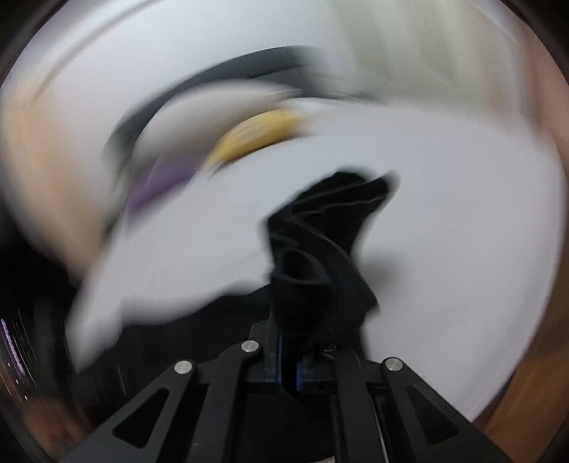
Locate a yellow pillow with one point.
(x=256, y=137)
how far is point (x=211, y=271) from point (x=396, y=186) in real life
27.5 centimetres.
At what distance from the camera does point (x=135, y=113) appear?
122.3 centimetres.
